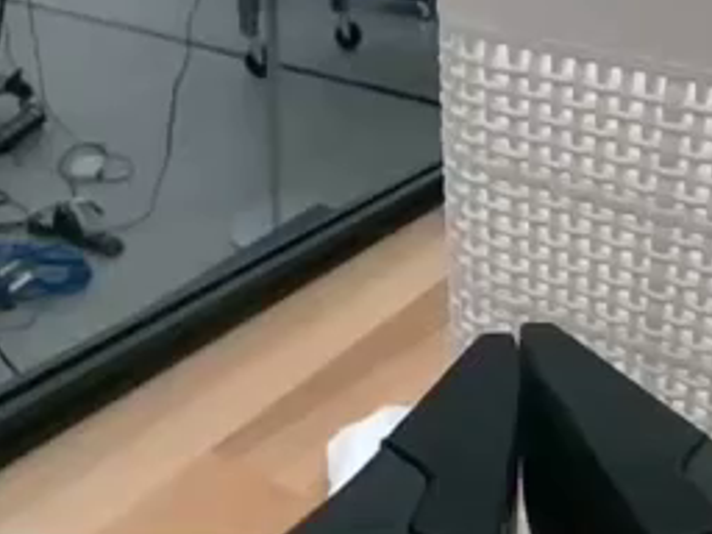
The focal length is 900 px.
How far apart are the surface at (204, 248) and the surface at (421, 104) in real space, point to point, in feet?

4.3

How far apart are the surface at (190, 165) and the surface at (663, 1) in real space, point to point, in feet?

9.3

How far apart are the surface at (159, 51) and the surface at (354, 393) in real space, point to point, in feet?

12.3

Estimate depth: the surface at (190, 165). Report lengths in feet.

9.5

What distance separates the surface at (354, 393) from the camera, in feet?

1.3

